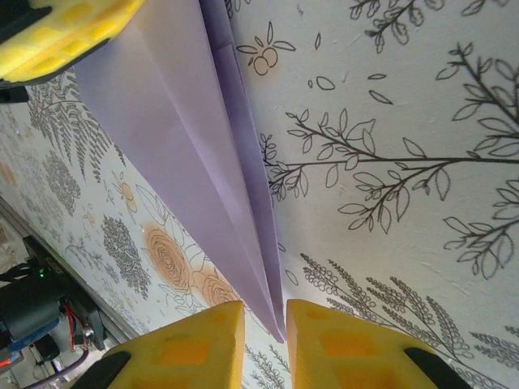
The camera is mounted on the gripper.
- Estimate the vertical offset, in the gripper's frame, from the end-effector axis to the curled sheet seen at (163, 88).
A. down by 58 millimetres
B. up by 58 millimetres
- B
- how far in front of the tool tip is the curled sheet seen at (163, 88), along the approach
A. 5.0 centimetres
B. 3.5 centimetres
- A
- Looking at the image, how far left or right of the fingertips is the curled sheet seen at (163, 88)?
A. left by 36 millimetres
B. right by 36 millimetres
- A
